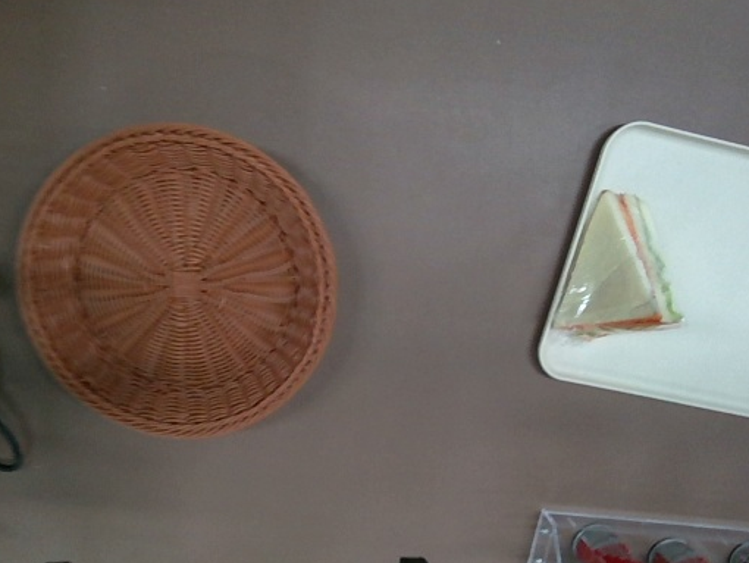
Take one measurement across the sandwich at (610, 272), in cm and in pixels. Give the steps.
True size ~ 13.9 cm
Opposite edges: (601, 195), (618, 329)
Size in the image = sqrt((618 - 601)**2 + (329 - 195)**2) = 135 px
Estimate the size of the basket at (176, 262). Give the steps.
True size ~ 29.3 cm
Opposite edges: (19, 281), (335, 281)
Size in the image = 335 - 19 = 316 px
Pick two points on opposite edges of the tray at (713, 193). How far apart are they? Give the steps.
True size ~ 26.9 cm
Opposite edges: (658, 397), (708, 139)
Size in the image = sqrt((708 - 658)**2 + (397 - 139)**2) = 263 px
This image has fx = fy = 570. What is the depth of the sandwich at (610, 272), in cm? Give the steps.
Distance from the camera = focal length * true size / size in the image = 570 * 13.9 / 135 = 58.7 cm
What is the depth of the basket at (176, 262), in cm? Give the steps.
Distance from the camera = focal length * true size / size in the image = 570 * 29.3 / 316 = 52.9 cm
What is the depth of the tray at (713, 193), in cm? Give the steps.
Distance from the camera = focal length * true size / size in the image = 570 * 26.9 / 263 = 58.3 cm
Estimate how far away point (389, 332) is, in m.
0.594
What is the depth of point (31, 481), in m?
0.615
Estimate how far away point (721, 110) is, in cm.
55.4
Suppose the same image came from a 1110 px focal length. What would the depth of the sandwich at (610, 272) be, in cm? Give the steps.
Distance from the camera = focal length * true size / size in the image = 1110 * 13.9 / 135 = 114.3 cm
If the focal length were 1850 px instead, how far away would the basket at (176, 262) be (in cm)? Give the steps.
Distance from the camera = focal length * true size / size in the image = 1850 * 29.3 / 316 = 171.5 cm
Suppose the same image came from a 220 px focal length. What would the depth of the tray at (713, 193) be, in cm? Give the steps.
Distance from the camera = focal length * true size / size in the image = 220 * 26.9 / 263 = 22.5 cm
